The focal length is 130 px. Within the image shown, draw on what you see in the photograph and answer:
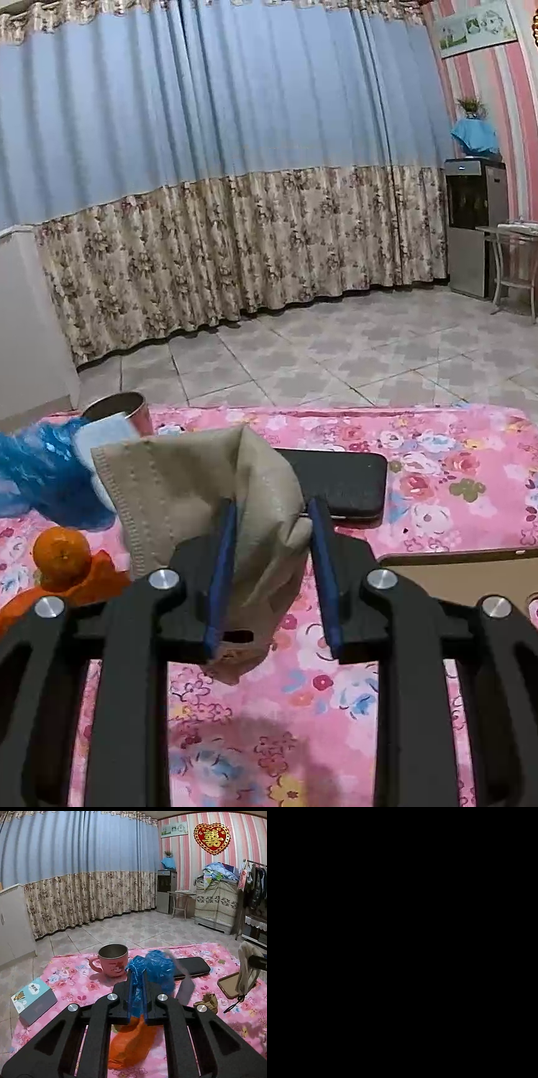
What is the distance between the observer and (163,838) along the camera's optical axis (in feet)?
7.621

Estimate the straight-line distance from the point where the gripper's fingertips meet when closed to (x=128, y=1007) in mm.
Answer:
60

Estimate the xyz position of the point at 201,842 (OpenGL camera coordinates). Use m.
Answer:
(1.419, 2.142, -1.723)

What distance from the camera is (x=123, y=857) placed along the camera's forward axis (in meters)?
2.157

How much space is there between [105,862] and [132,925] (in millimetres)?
1341

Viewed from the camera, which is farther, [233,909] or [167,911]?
[167,911]

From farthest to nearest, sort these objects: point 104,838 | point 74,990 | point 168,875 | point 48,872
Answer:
point 168,875
point 104,838
point 48,872
point 74,990

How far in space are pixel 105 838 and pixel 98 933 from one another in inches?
72.69

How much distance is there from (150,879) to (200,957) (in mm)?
2819

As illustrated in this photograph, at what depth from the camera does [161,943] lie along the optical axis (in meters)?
1.542

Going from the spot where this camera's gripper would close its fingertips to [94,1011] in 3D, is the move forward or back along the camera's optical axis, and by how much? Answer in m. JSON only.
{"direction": "back", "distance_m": 0.068}

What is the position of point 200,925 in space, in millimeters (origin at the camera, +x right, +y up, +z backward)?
(1233, 344, -2111)

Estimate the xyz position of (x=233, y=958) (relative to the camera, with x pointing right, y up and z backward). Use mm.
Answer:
(381, -57, -373)

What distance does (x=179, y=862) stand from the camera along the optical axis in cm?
235.7

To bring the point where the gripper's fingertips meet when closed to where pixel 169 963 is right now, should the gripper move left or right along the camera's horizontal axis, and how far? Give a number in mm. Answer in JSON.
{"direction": "right", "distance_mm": 36}

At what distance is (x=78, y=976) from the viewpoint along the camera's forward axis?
13.47 inches

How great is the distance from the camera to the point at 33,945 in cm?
128.5

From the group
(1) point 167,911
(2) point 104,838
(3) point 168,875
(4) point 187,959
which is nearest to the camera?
(4) point 187,959

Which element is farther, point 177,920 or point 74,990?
point 177,920

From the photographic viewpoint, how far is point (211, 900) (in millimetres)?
1742

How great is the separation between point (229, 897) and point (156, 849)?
2.157 metres

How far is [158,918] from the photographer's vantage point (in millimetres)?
2475

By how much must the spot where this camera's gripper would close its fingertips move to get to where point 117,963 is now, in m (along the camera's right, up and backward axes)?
(-0.043, -0.014, -0.175)

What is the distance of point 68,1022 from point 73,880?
226.6cm

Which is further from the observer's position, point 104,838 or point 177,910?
point 177,910

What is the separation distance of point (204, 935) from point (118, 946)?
1.748m

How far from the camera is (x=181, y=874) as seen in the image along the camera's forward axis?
2.463m
